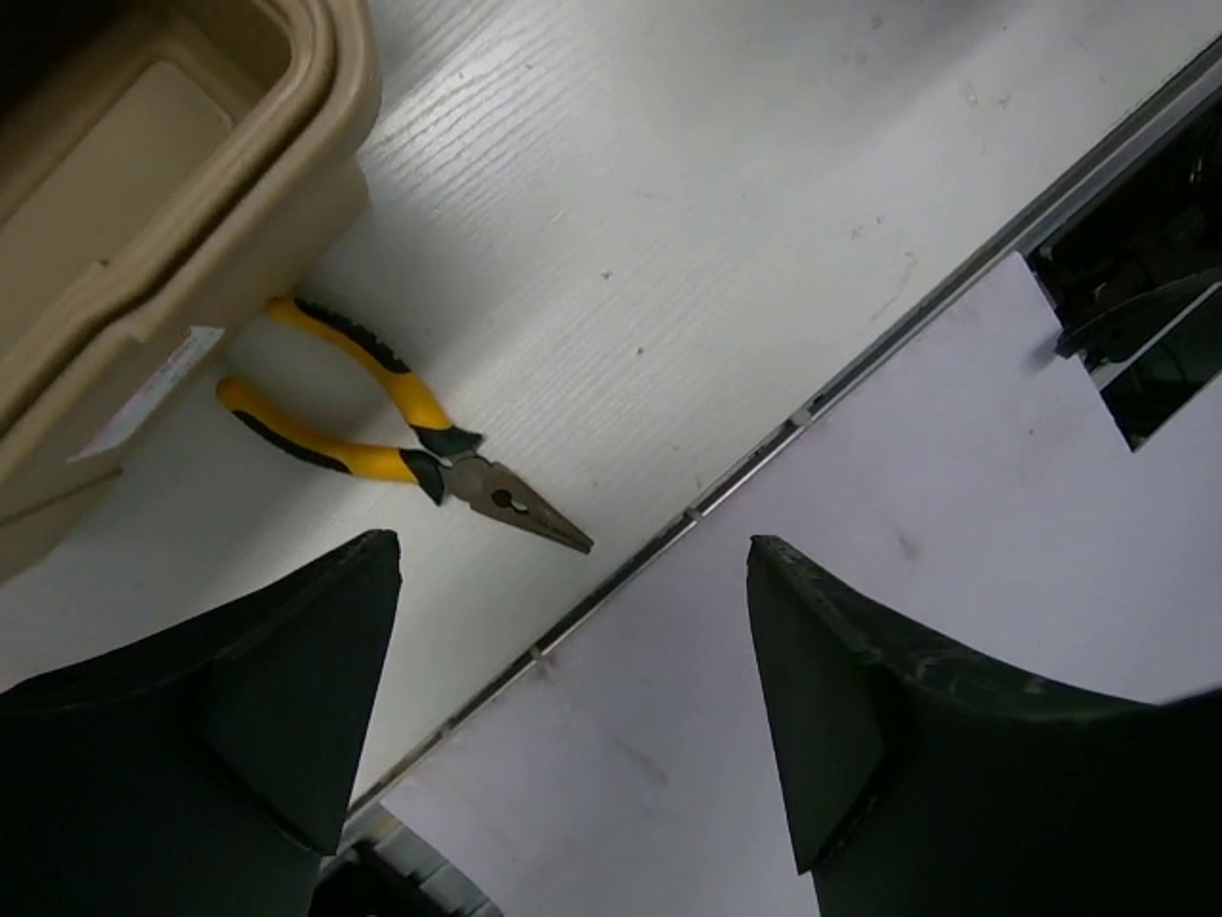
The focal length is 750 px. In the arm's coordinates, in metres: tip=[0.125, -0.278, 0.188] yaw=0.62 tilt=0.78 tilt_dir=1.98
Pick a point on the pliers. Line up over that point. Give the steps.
Pliers: at (451, 467)
Spot straight below the gripper: (503, 453)
Offset right in the picture ≈ -0.022 m
Offset up in the picture ≈ -0.004 m
Picture right, in the arm's axes = (cos(yaw), sin(yaw)) = (cos(0.62), sin(0.62)) = (0.814, 0.581)
Picture up, in the arm's axes = (-sin(yaw), cos(yaw)) = (-0.581, 0.814)
Move = offset right × picture right + offset up × picture up = -0.022 × (0.814, 0.581) + (-0.004) × (-0.581, 0.814) = (-0.016, -0.016) m
New position = tip + move = (0.125, -0.278) + (-0.016, -0.016) = (0.109, -0.294) m
Distance to move = √((-0.016)² + (-0.016)²) = 0.023 m
Lined up before moving (within 0.02 m)? 0.023 ≥ 0.02, so no
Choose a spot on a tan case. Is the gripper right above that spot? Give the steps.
Tan case: at (210, 182)
Spot straight below the gripper: (503, 453)
Offset right in the picture ≈ -0.063 m
Offset up in the picture ≈ 0.068 m
Picture right, in the arm's axes = (cos(yaw), sin(yaw)) = (cos(0.62), sin(0.62)) = (0.814, 0.581)
Picture up, in the arm's axes = (-sin(yaw), cos(yaw)) = (-0.581, 0.814)
Move = offset right × picture right + offset up × picture up = -0.063 × (0.814, 0.581) + 0.068 × (-0.581, 0.814) = (-0.091, 0.019) m
New position = tip + move = (0.125, -0.278) + (-0.091, 0.019) = (0.034, -0.259) m
Distance to move = √((-0.091)² + 0.019²) = 0.093 m
Lined up (within 0.02 m)? 0.093 ≥ 0.02, so no
